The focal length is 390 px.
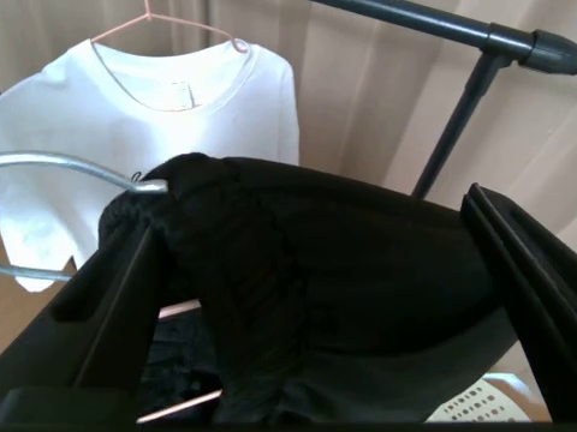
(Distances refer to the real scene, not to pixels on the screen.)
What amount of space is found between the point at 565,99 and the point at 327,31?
1.335 feet

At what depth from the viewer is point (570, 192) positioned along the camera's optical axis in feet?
2.39

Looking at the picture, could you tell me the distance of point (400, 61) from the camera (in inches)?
26.46

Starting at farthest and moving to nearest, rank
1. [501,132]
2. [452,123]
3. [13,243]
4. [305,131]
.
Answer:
[305,131] → [501,132] → [13,243] → [452,123]

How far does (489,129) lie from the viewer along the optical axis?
0.71 metres

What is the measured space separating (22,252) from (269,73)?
0.46 metres

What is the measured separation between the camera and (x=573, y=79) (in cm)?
59.0

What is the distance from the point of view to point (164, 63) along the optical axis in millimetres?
514

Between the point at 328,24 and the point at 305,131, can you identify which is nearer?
the point at 328,24

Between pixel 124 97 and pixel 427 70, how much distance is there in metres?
0.48

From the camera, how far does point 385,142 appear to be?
80.6 centimetres

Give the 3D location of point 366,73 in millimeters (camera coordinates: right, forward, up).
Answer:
(145, 722, 266)

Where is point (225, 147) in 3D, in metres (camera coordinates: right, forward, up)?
(-0.106, 0.662, 0.117)

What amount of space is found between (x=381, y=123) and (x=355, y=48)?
159 millimetres

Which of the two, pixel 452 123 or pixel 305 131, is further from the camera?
pixel 305 131

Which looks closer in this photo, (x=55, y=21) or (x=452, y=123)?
(x=452, y=123)

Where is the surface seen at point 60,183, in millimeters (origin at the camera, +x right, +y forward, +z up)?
(-324, 558, 47)

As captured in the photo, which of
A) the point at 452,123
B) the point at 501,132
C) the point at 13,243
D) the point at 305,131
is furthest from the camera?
the point at 305,131

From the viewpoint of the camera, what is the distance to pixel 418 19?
14.63 inches

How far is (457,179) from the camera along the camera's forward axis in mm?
819

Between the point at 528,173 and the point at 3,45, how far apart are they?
3.877 feet

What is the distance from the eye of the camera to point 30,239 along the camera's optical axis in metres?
0.58

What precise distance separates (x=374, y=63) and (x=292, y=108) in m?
0.17
